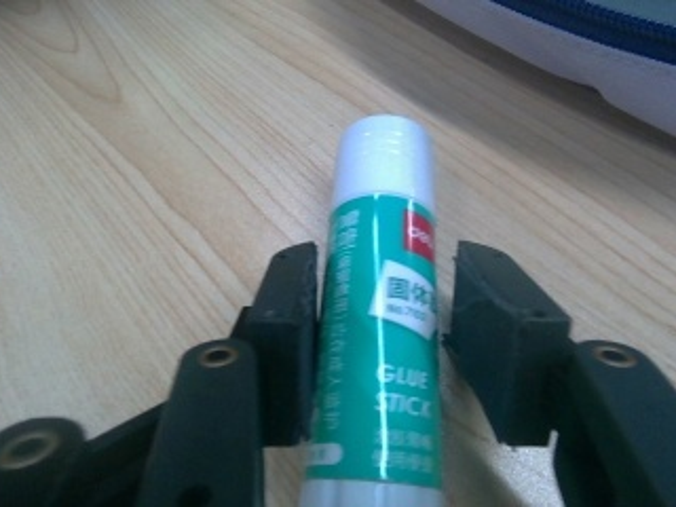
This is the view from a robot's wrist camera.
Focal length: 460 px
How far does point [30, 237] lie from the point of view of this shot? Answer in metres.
Its depth is about 0.133m.

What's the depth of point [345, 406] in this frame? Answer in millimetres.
73mm from the camera.

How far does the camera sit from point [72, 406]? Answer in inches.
Its depth is about 4.2in.

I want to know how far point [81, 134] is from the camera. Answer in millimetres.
Roughly 155mm.

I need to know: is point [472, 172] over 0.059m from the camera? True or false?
True.

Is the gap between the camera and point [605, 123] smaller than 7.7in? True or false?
True.

